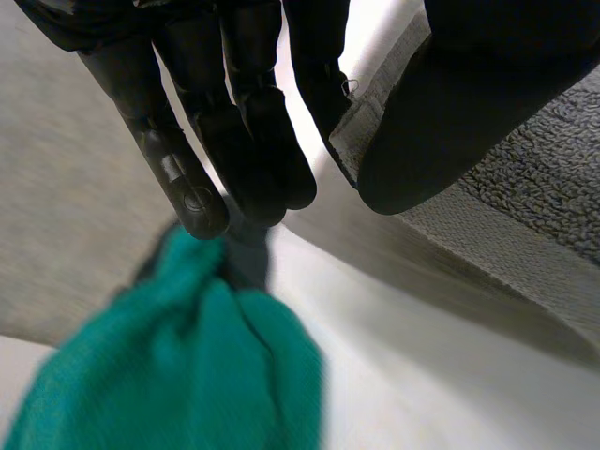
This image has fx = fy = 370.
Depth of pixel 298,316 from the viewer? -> It's roughly 28.4 centimeters from the lens.
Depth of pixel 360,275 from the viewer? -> It's roughly 25.8 centimeters from the lens.
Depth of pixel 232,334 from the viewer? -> It's roughly 26.2 centimeters from the lens.
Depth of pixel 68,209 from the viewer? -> It's roughly 59.4 centimeters from the lens.
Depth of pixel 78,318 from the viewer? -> It's roughly 64.0 centimeters from the lens.
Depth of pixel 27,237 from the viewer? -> It's roughly 57.6 centimeters from the lens.
